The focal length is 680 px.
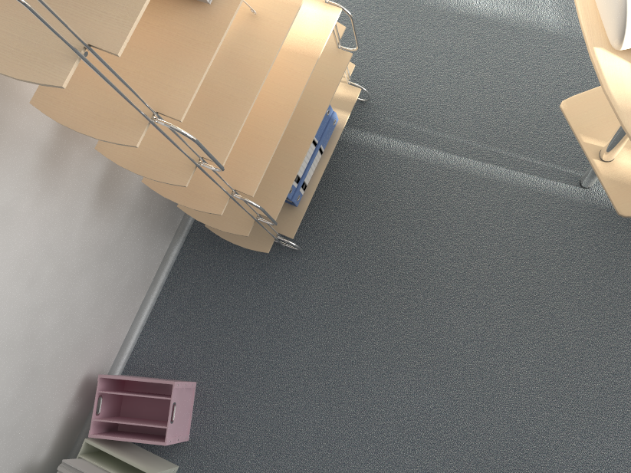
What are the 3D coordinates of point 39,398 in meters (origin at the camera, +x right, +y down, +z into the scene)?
(-0.77, 0.45, 1.95)

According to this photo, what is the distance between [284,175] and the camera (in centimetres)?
195

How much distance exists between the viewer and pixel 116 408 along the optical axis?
2.24 m

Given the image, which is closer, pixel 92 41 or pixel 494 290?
pixel 92 41

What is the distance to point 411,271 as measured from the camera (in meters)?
2.21

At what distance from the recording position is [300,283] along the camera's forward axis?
2.27 m

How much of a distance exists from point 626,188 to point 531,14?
80 cm

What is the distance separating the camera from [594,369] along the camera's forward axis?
206 centimetres

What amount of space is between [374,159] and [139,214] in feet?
2.62

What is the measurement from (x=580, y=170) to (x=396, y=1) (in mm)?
888

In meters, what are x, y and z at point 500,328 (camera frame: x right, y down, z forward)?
(0.58, 0.29, 2.13)

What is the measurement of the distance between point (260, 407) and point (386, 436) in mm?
411

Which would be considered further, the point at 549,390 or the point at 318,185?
the point at 318,185

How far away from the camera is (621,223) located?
213 cm

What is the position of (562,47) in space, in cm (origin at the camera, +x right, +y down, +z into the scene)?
(85, -65, 229)

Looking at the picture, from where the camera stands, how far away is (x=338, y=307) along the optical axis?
223 cm

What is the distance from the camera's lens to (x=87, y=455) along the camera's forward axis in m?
2.10

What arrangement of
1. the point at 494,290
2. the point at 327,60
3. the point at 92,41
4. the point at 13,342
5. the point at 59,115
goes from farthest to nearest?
the point at 494,290
the point at 327,60
the point at 13,342
the point at 59,115
the point at 92,41

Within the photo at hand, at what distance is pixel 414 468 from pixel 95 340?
105cm

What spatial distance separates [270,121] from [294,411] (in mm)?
966

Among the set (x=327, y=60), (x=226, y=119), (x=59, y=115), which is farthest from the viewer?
(x=327, y=60)

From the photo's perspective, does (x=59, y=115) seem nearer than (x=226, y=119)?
Yes

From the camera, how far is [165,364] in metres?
2.29
